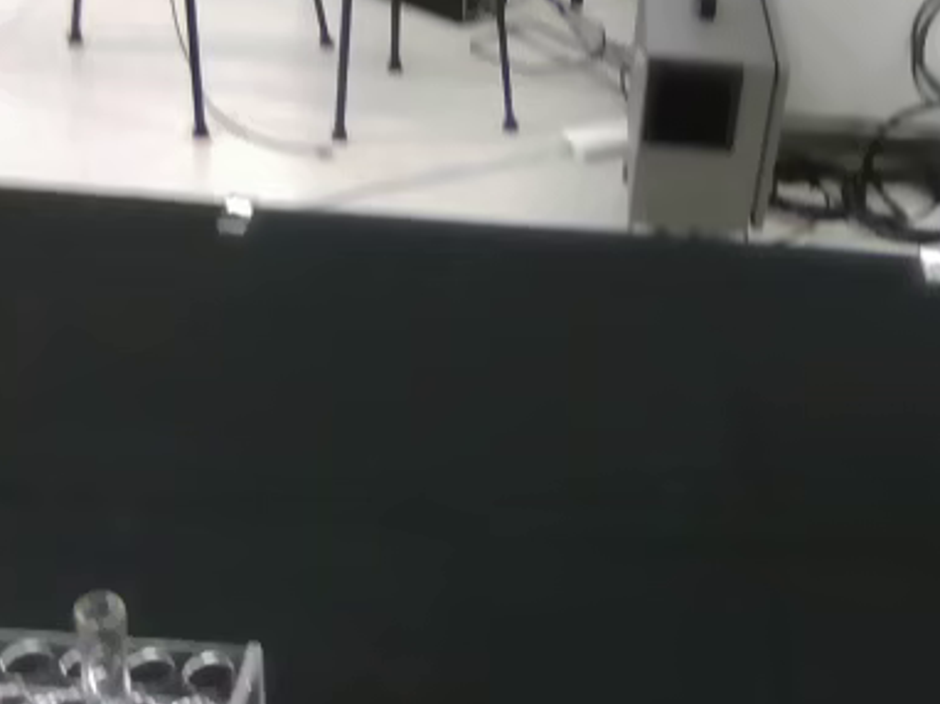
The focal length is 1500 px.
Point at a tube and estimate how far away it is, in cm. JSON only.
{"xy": [102, 678], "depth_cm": 54.3}
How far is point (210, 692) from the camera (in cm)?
65.7
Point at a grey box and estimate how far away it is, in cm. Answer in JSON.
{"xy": [702, 99], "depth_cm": 213.8}
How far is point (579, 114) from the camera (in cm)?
279.2
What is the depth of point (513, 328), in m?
0.981
